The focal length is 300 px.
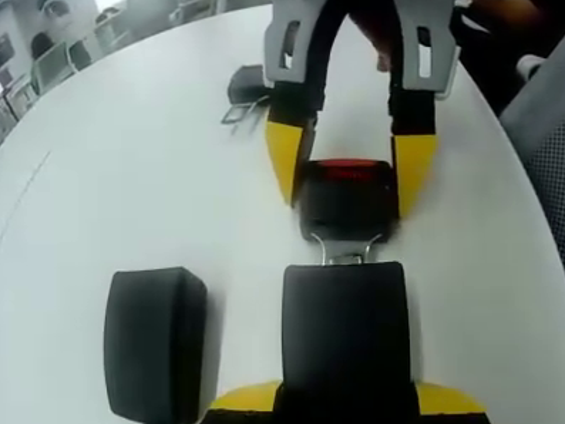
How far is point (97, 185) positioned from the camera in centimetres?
23.6

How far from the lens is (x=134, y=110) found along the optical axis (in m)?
0.31

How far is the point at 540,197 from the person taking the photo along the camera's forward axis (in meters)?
0.17

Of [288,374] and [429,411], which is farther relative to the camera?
[288,374]

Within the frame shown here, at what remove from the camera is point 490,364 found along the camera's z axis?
101mm

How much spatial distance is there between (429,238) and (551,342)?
0.298ft

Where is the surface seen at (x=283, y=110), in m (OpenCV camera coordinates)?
(-0.001, -0.053, 0.152)

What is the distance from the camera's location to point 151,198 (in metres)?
0.21

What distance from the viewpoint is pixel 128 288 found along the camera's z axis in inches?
5.44

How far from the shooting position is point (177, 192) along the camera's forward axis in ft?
0.67

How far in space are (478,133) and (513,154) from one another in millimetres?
32

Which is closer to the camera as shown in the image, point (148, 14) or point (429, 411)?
point (429, 411)

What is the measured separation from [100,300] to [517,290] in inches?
9.67

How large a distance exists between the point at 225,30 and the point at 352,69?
0.28 metres

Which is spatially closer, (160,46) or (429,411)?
(429,411)

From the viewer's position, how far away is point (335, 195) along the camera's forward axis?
5.98 inches

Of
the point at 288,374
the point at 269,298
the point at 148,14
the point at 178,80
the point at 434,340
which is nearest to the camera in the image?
the point at 288,374

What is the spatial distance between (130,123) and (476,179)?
0.33 metres

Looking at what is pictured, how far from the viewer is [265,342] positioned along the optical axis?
0.434ft

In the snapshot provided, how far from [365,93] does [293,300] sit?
199mm

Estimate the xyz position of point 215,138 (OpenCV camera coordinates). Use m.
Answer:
(-0.055, -0.058, 0.234)

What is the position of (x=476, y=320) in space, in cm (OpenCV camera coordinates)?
(9.1, 5.2, 11.5)

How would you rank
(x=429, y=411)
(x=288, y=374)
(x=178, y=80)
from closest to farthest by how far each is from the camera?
(x=429, y=411) < (x=288, y=374) < (x=178, y=80)
